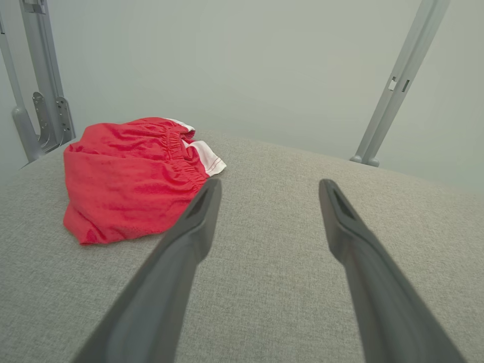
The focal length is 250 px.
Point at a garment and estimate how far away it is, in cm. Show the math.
Position in the image: (139, 168)
Edge pixels: (67, 188), (223, 168)
Span in pixels = sqrt((223 - 67)**2 + (188 - 168)**2) = 157 px
True span ~ 16.6 cm
Distance from the camera = focal length * true span / span in pixels = 250 * 16.6 / 157 = 26.4 cm
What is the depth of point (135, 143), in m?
0.28
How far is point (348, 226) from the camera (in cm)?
8.3
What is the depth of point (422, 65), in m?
0.65
